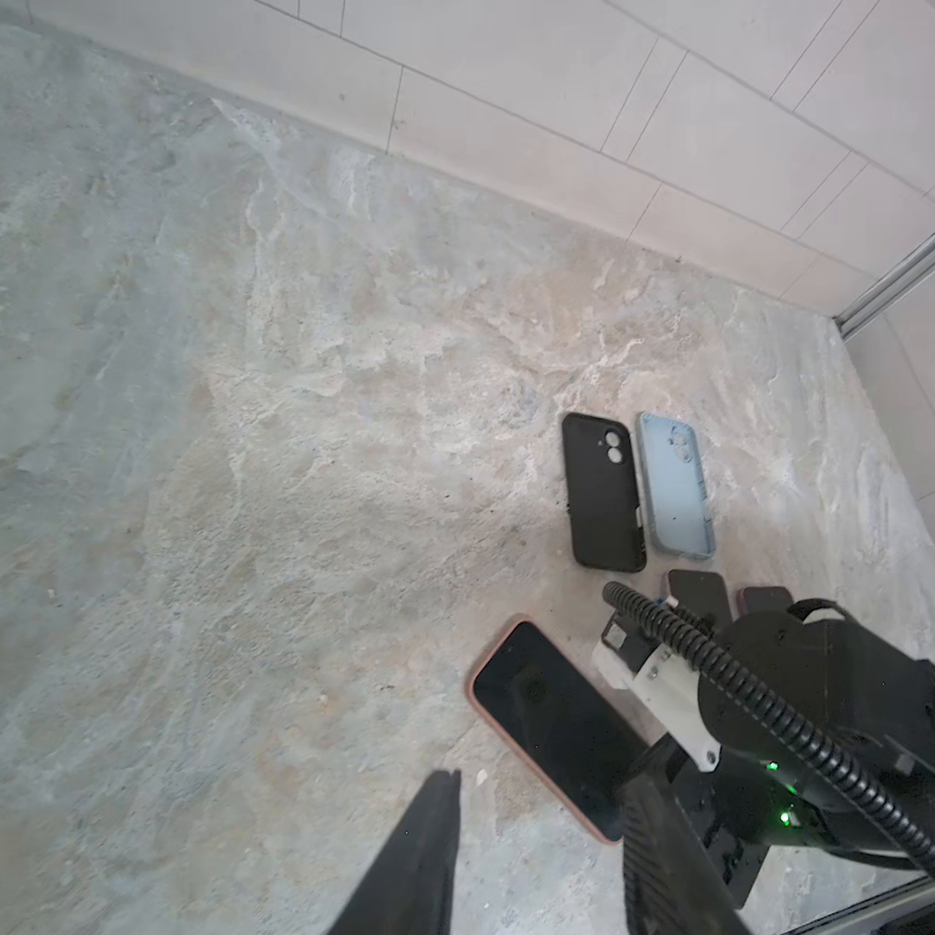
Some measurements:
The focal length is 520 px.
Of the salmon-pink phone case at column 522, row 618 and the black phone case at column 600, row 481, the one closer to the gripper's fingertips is the salmon-pink phone case.
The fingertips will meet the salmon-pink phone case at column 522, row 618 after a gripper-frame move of 1.0 cm to the left, 17.5 cm down and 26.6 cm forward.
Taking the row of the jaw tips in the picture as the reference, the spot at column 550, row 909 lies below it.
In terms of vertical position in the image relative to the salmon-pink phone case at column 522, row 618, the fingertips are further down.
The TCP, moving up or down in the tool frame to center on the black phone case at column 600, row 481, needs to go 12.3 cm down.
